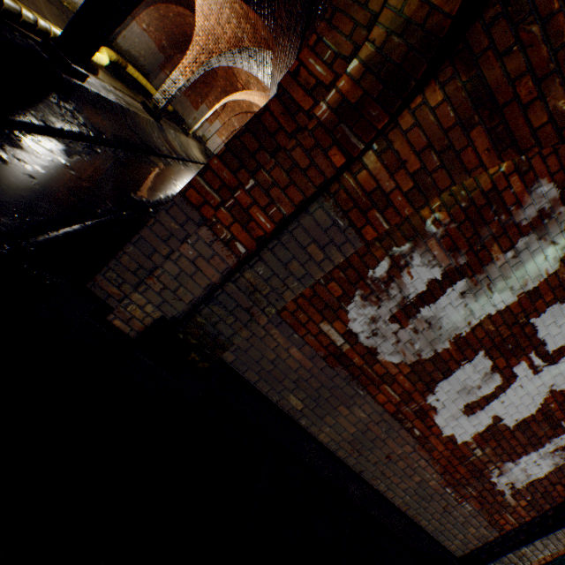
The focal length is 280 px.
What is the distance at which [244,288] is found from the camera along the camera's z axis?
2.11 metres

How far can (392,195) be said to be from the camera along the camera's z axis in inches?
74.6

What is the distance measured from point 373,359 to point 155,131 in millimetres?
11338

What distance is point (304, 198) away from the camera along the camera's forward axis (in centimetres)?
199

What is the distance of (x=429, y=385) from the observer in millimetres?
2791

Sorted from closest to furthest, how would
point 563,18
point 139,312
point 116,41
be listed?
1. point 563,18
2. point 139,312
3. point 116,41

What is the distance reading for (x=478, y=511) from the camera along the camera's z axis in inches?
140

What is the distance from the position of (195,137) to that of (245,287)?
65.7 ft

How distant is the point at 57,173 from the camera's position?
13.5ft

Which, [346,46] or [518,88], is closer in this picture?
[518,88]

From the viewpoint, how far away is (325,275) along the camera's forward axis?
2314 mm

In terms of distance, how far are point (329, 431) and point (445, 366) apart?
1318 mm

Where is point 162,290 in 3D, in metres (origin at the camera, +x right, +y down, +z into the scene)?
(-0.92, 0.06, 2.16)

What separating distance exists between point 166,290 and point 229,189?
0.91m

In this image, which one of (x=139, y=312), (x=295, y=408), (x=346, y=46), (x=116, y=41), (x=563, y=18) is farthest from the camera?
(x=116, y=41)

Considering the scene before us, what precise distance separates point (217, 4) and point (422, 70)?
34.4 feet

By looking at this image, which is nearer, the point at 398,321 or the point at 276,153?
the point at 276,153

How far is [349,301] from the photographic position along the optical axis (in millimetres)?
2412

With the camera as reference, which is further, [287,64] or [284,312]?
[287,64]

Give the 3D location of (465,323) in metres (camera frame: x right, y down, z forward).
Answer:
(1.66, 0.37, 2.56)

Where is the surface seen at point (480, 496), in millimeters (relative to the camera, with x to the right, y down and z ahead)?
(2427, 2621, 3459)

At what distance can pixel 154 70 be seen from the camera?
18047 mm

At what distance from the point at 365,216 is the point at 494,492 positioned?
12.9 ft
